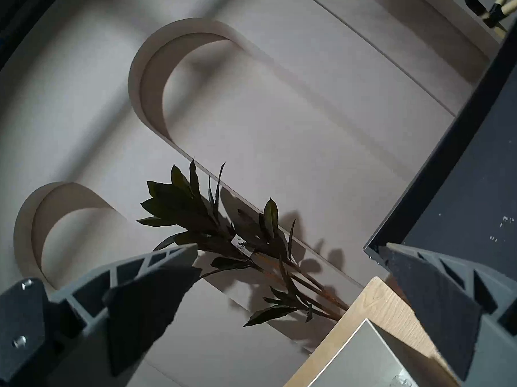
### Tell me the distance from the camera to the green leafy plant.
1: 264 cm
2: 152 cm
2

